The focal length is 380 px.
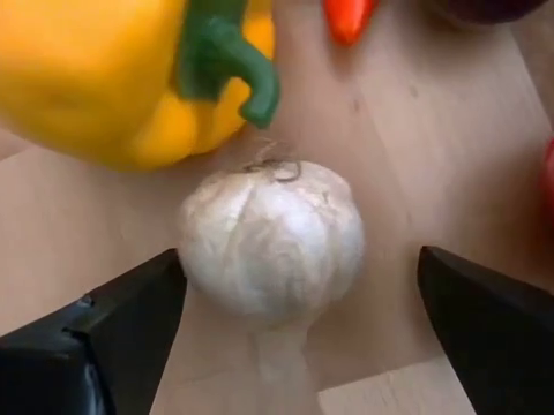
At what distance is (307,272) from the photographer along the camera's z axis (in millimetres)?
85

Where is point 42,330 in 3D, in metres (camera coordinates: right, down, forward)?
(-0.039, 0.020, 0.061)

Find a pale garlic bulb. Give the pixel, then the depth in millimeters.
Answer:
(271, 240), 85 millimeters

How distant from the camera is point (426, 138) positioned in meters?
0.118

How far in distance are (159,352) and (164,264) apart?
0.067 ft

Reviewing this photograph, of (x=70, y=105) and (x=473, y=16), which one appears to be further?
(x=473, y=16)

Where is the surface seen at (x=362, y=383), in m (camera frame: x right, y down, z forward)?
(0.028, 0.057, 0.121)

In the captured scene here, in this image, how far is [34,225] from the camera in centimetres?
13.9

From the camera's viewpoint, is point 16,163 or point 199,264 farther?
point 16,163

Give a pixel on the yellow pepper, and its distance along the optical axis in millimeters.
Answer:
(81, 69), 66 millimeters

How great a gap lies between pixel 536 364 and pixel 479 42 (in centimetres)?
9.4

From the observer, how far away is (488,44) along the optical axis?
115 millimetres

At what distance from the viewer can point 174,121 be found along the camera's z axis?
0.275ft

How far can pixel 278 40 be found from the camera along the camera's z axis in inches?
4.91

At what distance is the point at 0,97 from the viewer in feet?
0.231

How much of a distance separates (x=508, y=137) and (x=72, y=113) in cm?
11.8

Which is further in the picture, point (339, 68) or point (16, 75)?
point (339, 68)

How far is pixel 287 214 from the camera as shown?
0.282 ft
